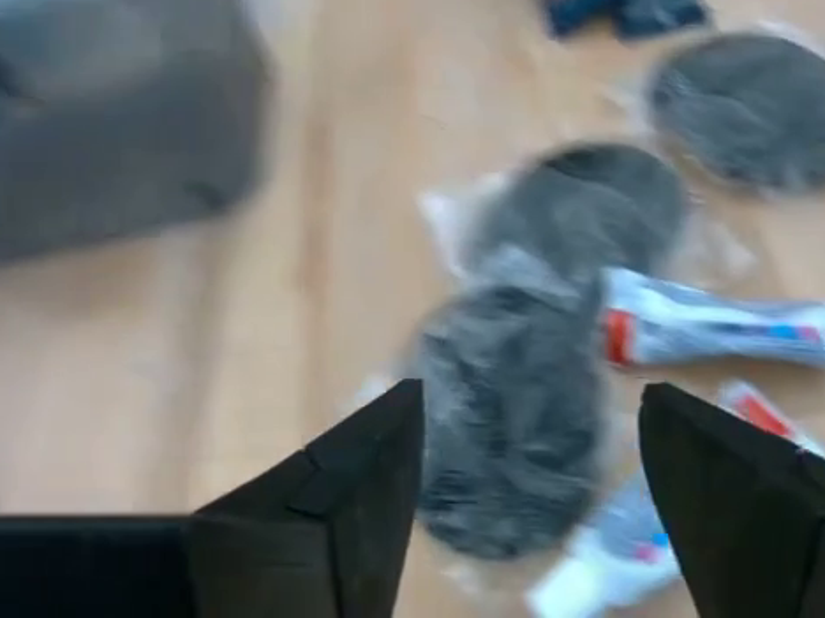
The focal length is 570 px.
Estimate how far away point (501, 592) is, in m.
0.178
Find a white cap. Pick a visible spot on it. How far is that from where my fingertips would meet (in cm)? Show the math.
Where the fingertips would meet: at (528, 401), depth ≈ 10.9 cm
White cap: at (563, 583), depth ≈ 16.9 cm
Forward = object depth - fingertip depth = 16.9 - 10.9 = 6.0 cm
Right of the fingertips ≈ 1.6 cm
Down from the fingertips ≈ 6.5 cm
Straight-line distance = sqrt(forward^2 + right^2 + down^2) = sqrt(6.0^2 + 1.6^2 + 6.5^2) = 9.0 cm
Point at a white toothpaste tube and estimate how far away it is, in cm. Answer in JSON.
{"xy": [672, 324], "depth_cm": 19.1}
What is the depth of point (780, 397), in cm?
19.2
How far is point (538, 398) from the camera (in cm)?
19.1
